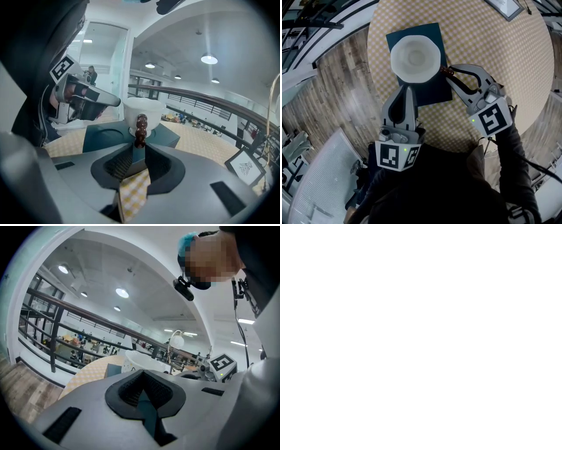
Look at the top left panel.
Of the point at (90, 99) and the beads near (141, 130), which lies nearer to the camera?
the beads near (141, 130)
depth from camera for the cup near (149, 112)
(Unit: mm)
133mm
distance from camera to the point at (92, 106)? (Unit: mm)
147mm
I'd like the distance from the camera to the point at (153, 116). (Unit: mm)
134mm
